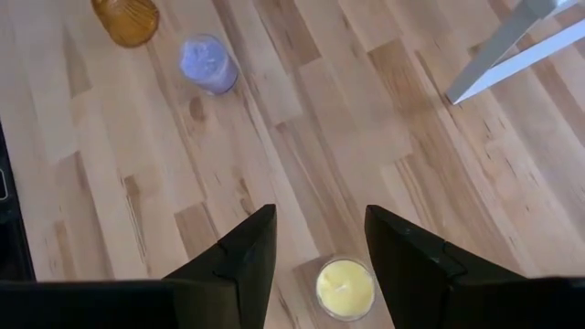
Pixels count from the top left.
Give me the range from the camera to the yellow holder at pixel (345, 290). Give it in mm. Just the number.

256

What distance is there between the surface at (302, 276) and the yellow holder at pixel (345, 290)? Give it in mm. Just the number.

55

Compute the depth of the surface at (206, 32) in camera coordinates. Give it in mm. Just the number.

355

Next: the surface at (250, 284) or the surface at (362, 124), which is closer to the camera?

surface at (250, 284)

